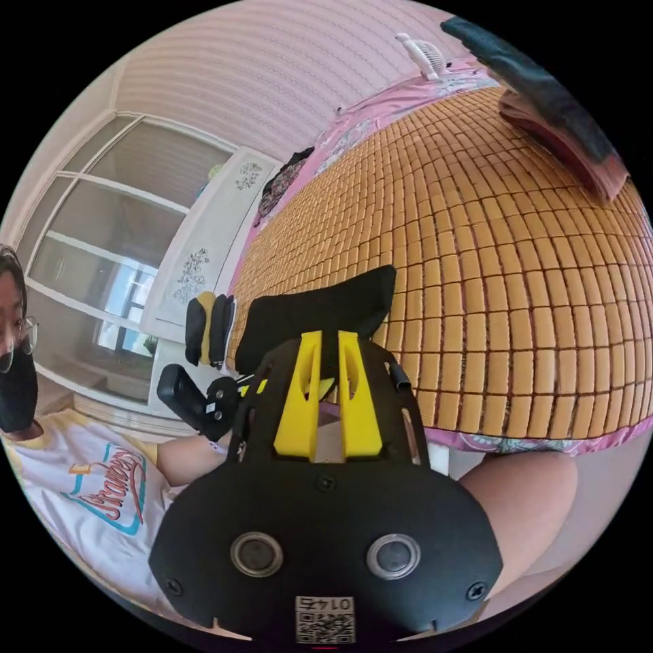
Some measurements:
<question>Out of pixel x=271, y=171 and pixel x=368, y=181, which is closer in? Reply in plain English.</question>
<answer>That's pixel x=368, y=181.</answer>
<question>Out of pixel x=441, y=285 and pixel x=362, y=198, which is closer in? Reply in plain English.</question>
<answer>That's pixel x=441, y=285.</answer>
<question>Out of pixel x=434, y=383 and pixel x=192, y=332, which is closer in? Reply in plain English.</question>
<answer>That's pixel x=434, y=383.</answer>
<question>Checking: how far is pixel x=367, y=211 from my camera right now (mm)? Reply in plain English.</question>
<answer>It's 404 mm away.</answer>
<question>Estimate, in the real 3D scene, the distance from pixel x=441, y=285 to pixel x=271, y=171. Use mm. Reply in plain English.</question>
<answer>Around 2425 mm, point to point.</answer>
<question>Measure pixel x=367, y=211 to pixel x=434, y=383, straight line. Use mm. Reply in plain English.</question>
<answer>About 411 mm apart.</answer>
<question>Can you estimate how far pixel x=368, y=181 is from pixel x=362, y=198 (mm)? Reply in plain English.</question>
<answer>I get 71 mm.</answer>
